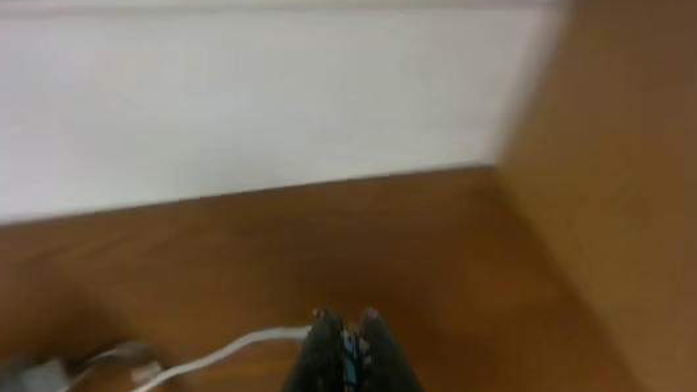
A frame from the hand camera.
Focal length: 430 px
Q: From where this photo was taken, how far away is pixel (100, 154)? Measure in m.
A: Approximately 0.66 m.
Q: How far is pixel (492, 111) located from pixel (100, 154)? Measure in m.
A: Approximately 0.71 m.
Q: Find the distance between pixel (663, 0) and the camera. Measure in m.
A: Approximately 0.53 m.
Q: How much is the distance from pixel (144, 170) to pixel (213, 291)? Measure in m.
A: Approximately 0.23 m.
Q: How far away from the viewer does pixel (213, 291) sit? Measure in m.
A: Approximately 0.69 m.
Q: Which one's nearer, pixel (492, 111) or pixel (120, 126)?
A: Pixel (120, 126).
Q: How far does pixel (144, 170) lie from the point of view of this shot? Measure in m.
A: Approximately 0.71 m.
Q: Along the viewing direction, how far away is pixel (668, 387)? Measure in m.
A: Approximately 0.61 m.
